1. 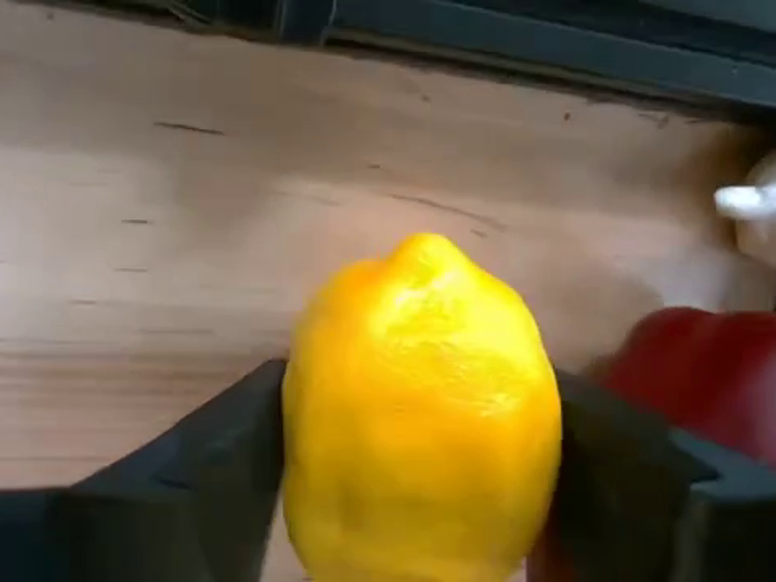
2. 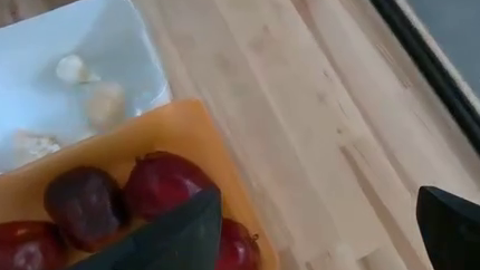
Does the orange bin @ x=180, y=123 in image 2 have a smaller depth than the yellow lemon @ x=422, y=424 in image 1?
No.

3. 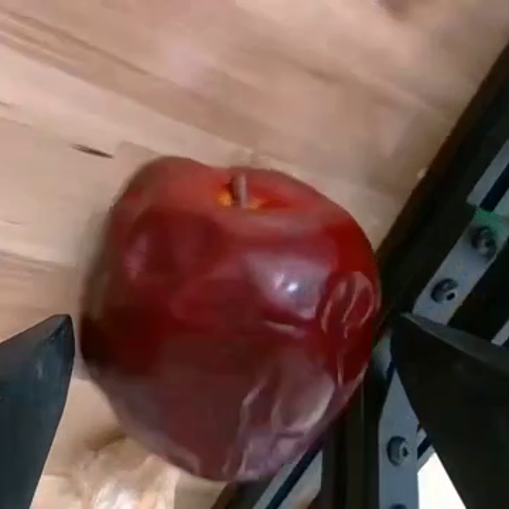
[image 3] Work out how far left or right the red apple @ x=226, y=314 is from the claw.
Left: 0.5 centimeters.

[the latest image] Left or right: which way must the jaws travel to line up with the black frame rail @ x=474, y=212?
Right.

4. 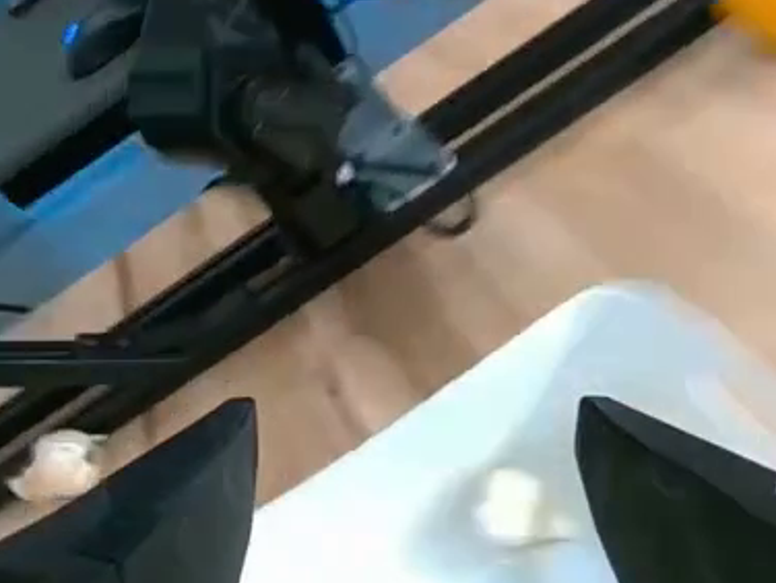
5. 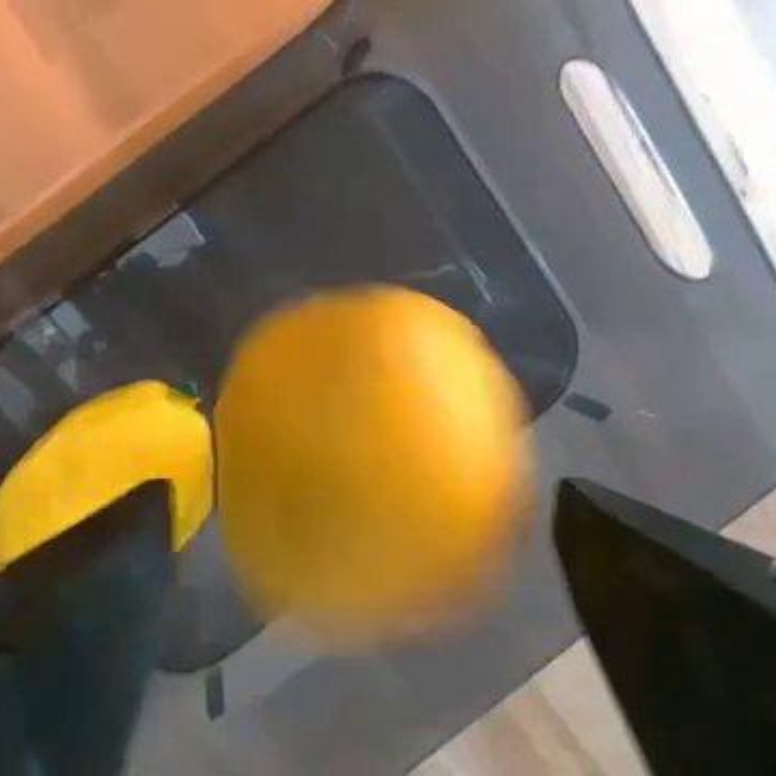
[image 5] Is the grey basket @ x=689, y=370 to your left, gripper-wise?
No.

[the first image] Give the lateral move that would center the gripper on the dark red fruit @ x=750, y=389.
Right: 4.9 centimeters.

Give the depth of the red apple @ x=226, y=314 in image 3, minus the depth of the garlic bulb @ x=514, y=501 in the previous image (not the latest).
-17.0 centimeters.

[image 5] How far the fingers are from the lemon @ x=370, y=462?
Approximately 1.6 centimeters.

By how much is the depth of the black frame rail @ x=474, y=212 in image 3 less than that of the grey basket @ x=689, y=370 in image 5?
8.9 centimeters.

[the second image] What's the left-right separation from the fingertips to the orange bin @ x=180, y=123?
Left: 12.3 centimeters.

